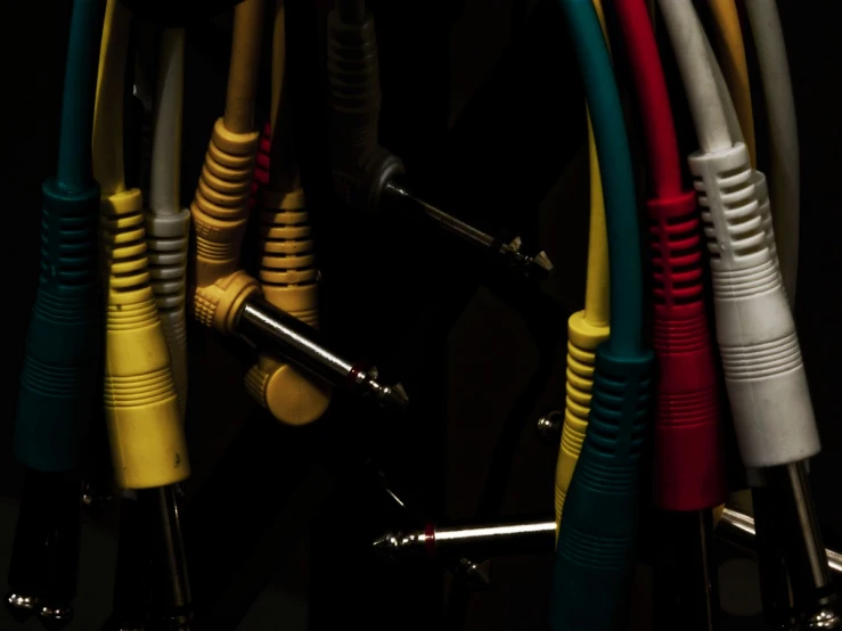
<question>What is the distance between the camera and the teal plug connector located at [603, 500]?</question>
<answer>It's 29.9 centimeters away.</answer>
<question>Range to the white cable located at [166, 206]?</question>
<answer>32.9 centimeters from the camera.</answer>
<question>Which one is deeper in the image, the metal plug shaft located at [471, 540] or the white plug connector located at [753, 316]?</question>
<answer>The metal plug shaft is further away.</answer>
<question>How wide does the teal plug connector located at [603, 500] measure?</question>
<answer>Maybe 1.1 centimeters.</answer>
